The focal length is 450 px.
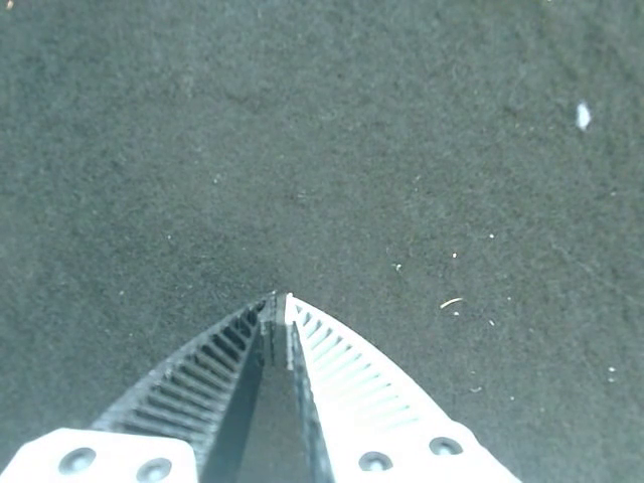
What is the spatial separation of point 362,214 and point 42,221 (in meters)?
0.122

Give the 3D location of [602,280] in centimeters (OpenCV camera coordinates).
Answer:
(10.0, 1.4, 16.3)

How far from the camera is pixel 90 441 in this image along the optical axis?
0.075 metres

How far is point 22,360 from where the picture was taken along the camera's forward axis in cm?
17.3

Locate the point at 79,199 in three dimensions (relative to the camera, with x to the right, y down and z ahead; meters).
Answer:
(-0.092, -0.016, 0.174)

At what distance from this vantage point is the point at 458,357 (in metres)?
0.166

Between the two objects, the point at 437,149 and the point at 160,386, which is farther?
the point at 437,149

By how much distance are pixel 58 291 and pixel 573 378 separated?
19.2 cm

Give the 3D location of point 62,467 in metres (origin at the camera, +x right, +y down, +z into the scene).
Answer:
(-0.040, 0.035, 0.071)

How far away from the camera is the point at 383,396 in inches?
3.65

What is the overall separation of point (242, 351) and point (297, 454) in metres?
0.073

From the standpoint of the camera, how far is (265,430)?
0.166 m

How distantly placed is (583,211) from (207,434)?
0.480ft

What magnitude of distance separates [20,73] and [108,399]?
0.429ft

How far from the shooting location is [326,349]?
108 mm

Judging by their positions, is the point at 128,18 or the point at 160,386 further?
the point at 128,18

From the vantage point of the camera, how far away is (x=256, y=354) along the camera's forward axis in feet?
0.390

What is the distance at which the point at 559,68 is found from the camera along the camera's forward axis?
6.47 inches

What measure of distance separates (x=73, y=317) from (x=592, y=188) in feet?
0.645

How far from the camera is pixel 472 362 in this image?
166 millimetres

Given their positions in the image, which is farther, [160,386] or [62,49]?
[62,49]
